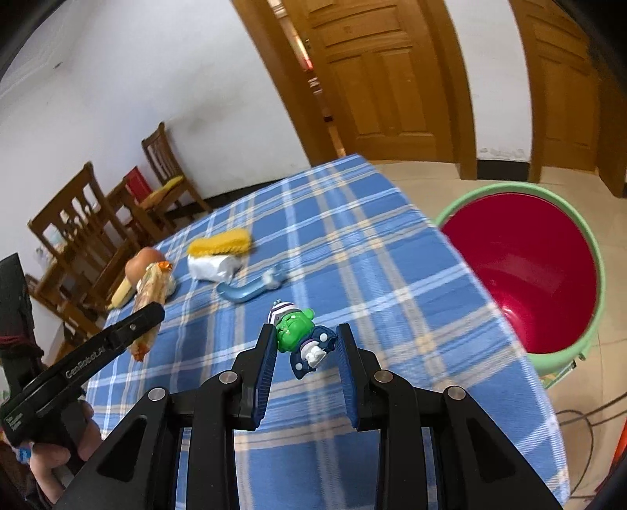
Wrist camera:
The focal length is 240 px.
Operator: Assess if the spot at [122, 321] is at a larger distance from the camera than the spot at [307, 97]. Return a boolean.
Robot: False
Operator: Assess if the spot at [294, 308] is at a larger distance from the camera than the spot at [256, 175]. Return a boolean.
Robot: False
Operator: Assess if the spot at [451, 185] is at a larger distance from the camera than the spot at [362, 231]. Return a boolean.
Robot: True
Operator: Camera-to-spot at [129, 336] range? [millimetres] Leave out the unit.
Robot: 134
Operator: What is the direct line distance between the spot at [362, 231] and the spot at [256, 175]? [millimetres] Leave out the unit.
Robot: 1530
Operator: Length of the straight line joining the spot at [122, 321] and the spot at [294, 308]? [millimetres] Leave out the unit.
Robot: 132
